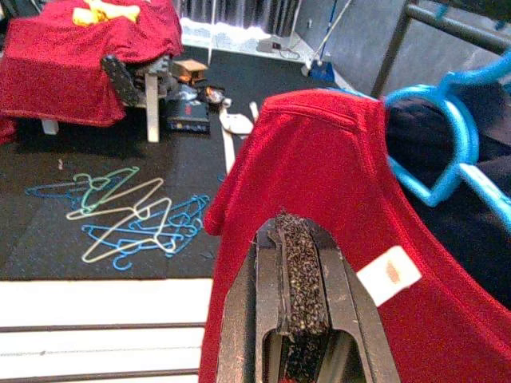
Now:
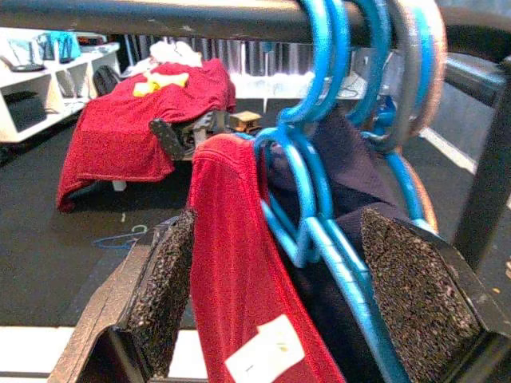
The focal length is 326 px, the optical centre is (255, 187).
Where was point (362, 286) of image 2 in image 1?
out of view
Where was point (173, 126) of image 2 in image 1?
[127, 67]
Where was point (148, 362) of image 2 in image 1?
on the gripper
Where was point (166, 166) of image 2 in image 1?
[117, 111]
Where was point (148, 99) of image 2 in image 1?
[92, 30]
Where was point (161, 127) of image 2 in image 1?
[116, 66]
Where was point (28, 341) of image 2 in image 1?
out of view
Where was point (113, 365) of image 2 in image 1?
on the gripper
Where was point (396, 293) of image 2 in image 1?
on the gripper
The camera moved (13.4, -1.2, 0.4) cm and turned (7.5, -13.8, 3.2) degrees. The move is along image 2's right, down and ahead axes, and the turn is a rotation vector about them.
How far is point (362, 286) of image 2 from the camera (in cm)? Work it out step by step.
Match in image 1: out of view, so can't triangulate
Depth ~ 10.5 cm
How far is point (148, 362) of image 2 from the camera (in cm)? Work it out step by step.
Match in image 1: it moves with the camera, so can't triangulate
Depth ~ 7.2 cm
